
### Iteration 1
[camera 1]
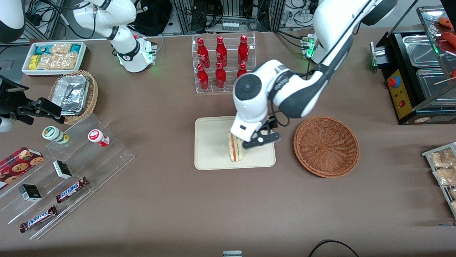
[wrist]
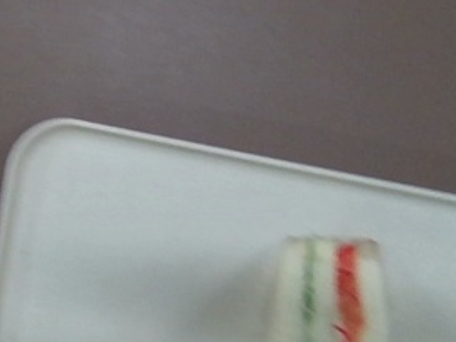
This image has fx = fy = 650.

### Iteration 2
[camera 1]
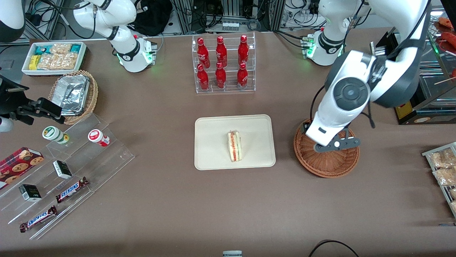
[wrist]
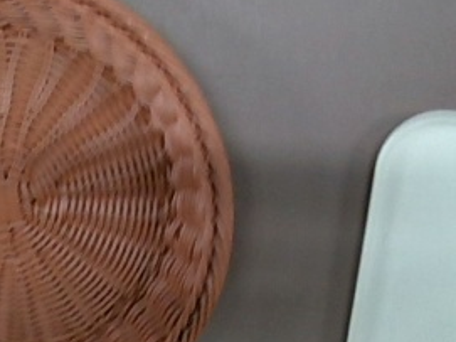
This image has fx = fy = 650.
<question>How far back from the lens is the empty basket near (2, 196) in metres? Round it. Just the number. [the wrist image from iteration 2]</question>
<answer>0.41</answer>
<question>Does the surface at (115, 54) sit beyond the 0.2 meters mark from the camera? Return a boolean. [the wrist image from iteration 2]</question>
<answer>True</answer>
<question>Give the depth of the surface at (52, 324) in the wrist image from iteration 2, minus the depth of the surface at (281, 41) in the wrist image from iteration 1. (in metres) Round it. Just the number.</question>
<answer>0.07</answer>
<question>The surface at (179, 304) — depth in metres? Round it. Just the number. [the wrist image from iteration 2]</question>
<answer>0.39</answer>
